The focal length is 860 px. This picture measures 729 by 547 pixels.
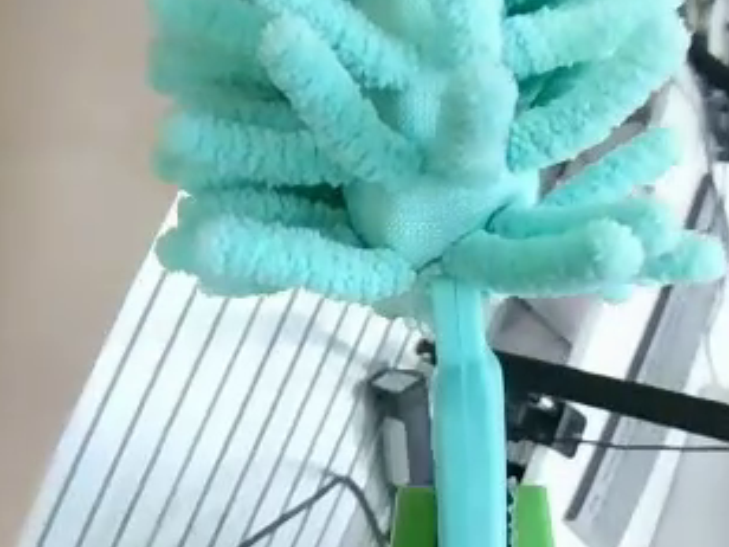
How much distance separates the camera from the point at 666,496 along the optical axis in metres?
1.023

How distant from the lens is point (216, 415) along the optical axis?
0.632 meters

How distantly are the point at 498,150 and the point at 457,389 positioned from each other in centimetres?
3.2

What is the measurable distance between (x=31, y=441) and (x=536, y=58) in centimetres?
33.2

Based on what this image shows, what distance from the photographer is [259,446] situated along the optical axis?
0.666 meters

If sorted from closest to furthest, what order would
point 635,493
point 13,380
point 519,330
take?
point 13,380 → point 519,330 → point 635,493

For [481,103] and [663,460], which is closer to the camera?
[481,103]

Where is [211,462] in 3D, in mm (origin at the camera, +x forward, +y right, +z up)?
(632, -114, -144)

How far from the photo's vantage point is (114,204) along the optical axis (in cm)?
39.0

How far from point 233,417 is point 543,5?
0.560 metres

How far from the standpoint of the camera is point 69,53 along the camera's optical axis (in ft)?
1.186

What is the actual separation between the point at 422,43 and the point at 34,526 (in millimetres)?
517

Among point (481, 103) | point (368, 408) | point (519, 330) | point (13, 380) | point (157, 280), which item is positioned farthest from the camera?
point (519, 330)

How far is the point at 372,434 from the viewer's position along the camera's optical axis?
76.4 cm

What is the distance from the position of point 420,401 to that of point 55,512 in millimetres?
331

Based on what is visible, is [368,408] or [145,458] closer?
[145,458]

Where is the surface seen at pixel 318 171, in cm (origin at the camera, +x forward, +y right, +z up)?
(11.7, -0.6, 1.4)

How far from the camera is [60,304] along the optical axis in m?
0.376

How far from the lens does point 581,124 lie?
116 mm

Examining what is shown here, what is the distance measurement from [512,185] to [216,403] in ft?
1.775

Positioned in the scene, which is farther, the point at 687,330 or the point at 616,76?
the point at 687,330

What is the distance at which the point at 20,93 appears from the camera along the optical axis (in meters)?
0.347

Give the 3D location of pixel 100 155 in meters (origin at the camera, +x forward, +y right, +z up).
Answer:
(0.381, -0.121, 0.056)
